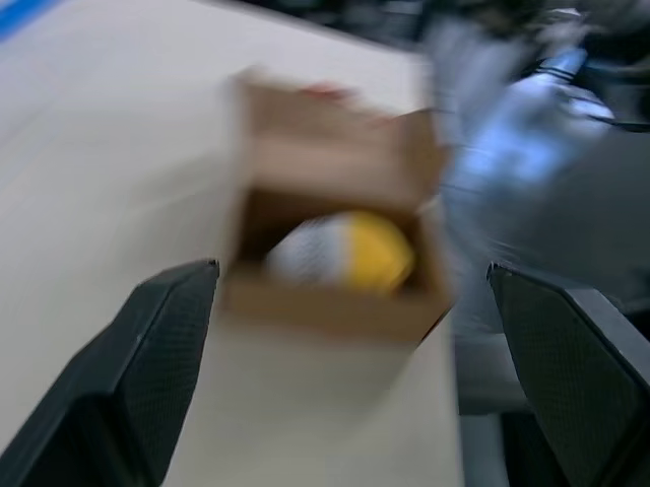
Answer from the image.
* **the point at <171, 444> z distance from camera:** 2.9 in
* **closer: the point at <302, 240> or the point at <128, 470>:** the point at <128, 470>
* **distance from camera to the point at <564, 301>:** 2.9 in
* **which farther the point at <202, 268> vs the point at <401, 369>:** the point at <401, 369>
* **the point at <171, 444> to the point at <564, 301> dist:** 3.0 in
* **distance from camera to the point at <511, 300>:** 3.7 in
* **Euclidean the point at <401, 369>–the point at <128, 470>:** 8.7 in
